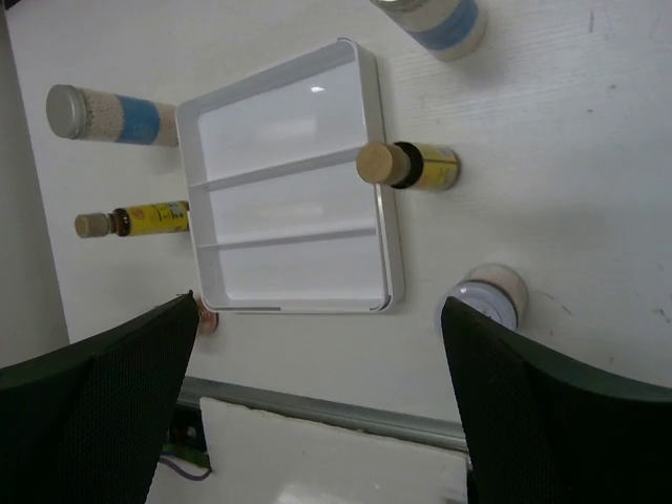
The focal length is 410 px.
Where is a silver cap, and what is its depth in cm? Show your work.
Position in the image: (66, 107)
Edge pixels: (66, 85), (66, 138)
Size in pixels = 138 - 85 = 53 px
Actual size: about 5.6 cm
Distance = focal length * actual size / size in pixels = 410 * 5.6 / 53 = 43.3 cm
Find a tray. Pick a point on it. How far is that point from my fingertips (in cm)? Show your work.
Where the fingertips would meet: pixel (318, 304), depth: about 14.9 cm
Tray: pixel (292, 235), depth: about 49.0 cm
Ahead = object depth - fingertip depth = 49.0 - 14.9 = 34.1 cm
Right of the fingertips: about -4.6 cm
Down from the fingertips: about -4.3 cm
Straight-line distance = sqrt(ahead^2 + right^2 + down^2) = sqrt(34.1^2 + (-4.6)^2 + (-4.3)^2) = 34.7 cm
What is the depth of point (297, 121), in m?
0.473
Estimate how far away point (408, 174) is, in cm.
30.6
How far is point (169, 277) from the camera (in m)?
0.637
